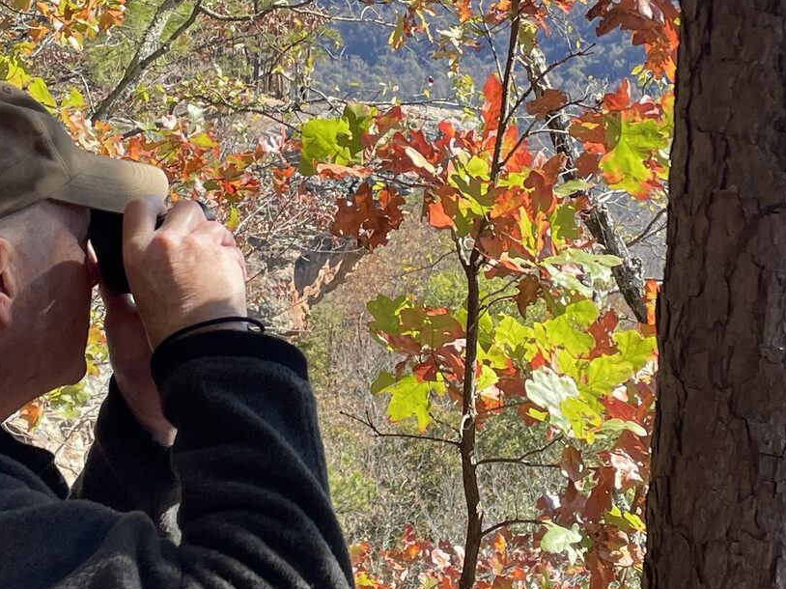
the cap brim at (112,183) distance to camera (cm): 92
